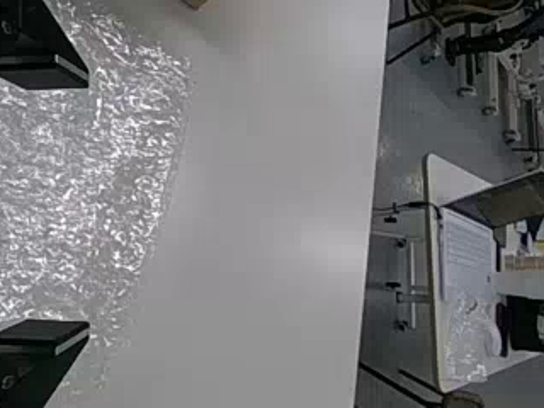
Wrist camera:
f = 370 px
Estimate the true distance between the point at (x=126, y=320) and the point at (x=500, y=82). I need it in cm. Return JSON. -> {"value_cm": 453}
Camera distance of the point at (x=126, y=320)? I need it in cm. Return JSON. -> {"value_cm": 31}
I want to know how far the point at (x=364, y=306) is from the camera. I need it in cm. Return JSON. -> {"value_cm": 191}
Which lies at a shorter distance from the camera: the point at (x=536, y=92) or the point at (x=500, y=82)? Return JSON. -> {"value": "point at (x=500, y=82)"}
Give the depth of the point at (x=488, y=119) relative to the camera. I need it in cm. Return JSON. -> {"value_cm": 357}
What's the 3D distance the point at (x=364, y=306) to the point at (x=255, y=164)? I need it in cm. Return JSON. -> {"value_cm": 167}
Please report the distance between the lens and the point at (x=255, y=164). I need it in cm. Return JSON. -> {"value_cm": 42}
